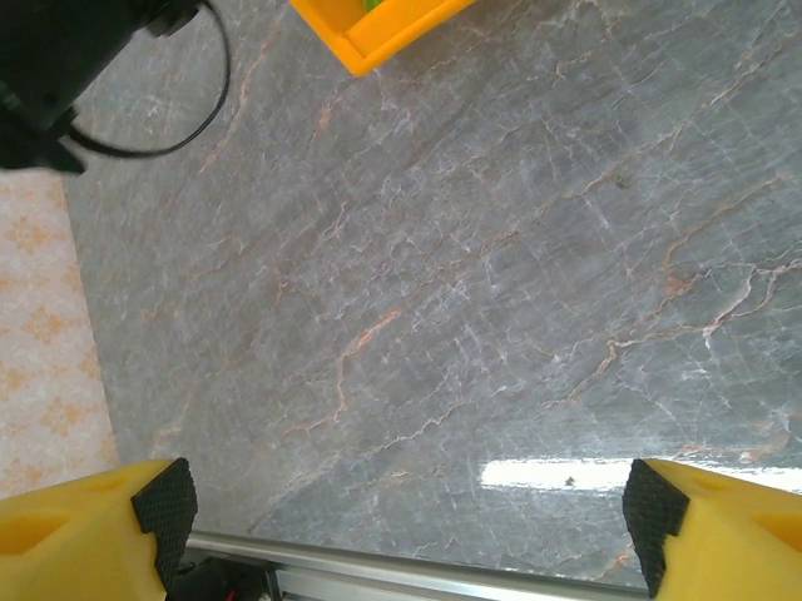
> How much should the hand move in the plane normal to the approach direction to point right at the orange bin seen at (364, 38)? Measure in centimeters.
left: 2.8 cm; up: 8.5 cm
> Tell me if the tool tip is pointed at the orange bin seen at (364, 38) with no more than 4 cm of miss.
no
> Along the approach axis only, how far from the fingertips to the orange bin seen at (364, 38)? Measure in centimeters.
28.5 cm
